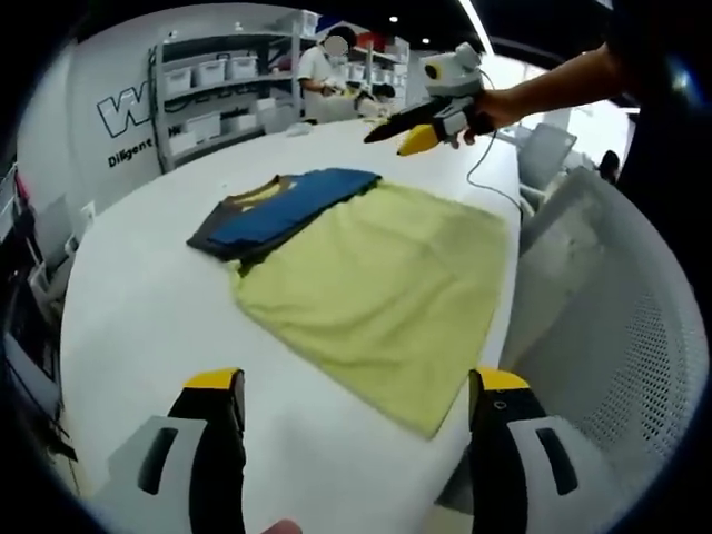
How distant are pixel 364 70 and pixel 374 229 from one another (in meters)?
3.836

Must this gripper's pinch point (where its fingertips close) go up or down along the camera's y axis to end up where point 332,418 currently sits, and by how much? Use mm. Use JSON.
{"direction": "down", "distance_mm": 53}

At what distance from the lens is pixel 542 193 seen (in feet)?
2.500

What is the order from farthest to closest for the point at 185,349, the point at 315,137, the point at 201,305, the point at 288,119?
the point at 288,119
the point at 315,137
the point at 201,305
the point at 185,349

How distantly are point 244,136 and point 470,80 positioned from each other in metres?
2.753

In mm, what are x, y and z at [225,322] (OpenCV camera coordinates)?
(-127, 52, 191)

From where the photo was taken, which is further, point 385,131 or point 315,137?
point 315,137

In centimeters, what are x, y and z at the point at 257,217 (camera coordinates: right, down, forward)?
(-15.4, -7.3, 32.4)

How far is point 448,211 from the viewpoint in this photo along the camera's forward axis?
0.362 meters

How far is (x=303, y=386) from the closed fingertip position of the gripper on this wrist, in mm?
62

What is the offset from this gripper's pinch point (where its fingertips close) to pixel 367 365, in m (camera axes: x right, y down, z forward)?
(0.008, 0.024, 0.043)

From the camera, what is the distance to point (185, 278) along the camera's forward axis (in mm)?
232

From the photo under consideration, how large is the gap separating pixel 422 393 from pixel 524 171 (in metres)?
1.215

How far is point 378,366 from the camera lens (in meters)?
0.167

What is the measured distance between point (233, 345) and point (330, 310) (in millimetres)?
94

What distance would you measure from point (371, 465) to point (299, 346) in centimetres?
10.7

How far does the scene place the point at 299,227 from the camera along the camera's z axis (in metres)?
0.309

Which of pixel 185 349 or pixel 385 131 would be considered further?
pixel 385 131

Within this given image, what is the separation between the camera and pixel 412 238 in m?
0.297

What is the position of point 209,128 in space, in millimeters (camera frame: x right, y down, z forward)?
(-1477, -1345, 1665)

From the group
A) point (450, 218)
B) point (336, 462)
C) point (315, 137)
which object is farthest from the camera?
point (315, 137)

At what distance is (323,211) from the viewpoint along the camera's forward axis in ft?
1.136

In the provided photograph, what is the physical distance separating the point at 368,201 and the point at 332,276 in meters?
0.183

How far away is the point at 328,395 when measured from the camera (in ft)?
0.489

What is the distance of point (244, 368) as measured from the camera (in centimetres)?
15.9

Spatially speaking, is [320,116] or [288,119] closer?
[320,116]

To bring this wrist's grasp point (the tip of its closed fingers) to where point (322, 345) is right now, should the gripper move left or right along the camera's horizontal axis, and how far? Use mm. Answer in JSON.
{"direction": "left", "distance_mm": 28}
